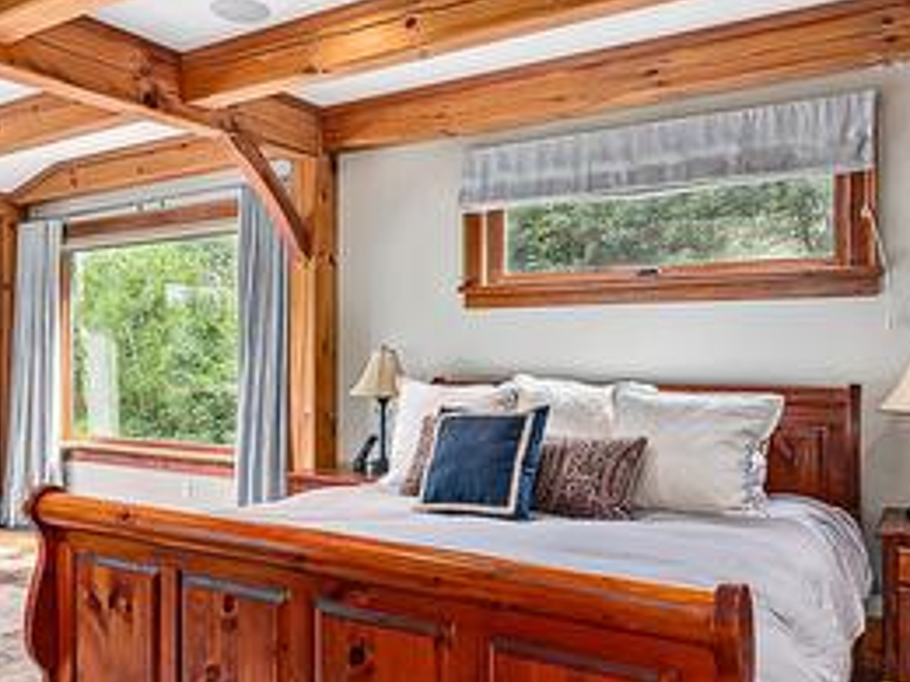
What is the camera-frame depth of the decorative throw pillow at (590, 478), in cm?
280.9
